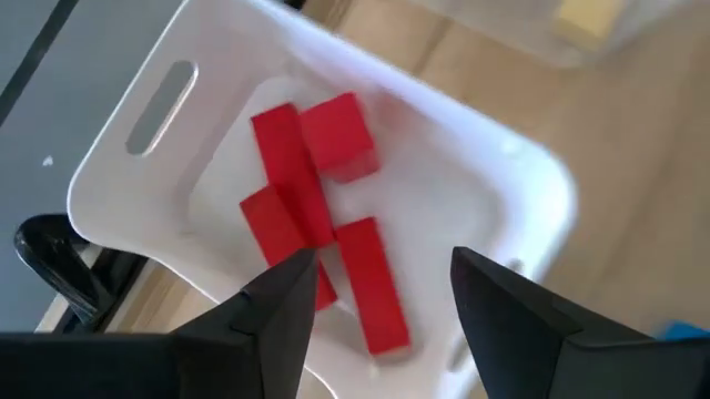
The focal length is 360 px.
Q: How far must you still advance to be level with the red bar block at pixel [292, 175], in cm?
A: About 11.4 centimetres.
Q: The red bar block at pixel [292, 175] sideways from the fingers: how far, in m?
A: Roughly 0.050 metres to the left for the red bar block at pixel [292, 175].
